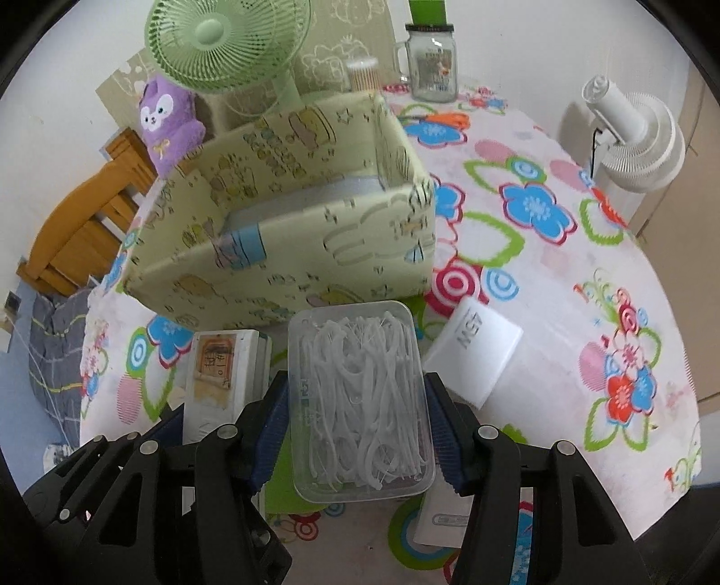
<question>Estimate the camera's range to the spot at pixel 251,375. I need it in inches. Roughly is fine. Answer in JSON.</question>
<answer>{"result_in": 5}</answer>
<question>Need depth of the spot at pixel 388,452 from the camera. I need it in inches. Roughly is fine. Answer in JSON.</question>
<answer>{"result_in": 4}</answer>
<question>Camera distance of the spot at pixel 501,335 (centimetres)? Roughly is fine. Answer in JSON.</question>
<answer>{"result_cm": 15}</answer>
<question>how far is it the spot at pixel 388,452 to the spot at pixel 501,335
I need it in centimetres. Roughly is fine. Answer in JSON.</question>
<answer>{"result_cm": 10}</answer>
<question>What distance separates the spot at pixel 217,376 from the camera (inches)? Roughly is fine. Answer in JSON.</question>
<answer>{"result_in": 5}</answer>
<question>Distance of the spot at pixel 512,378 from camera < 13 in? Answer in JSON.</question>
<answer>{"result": true}</answer>
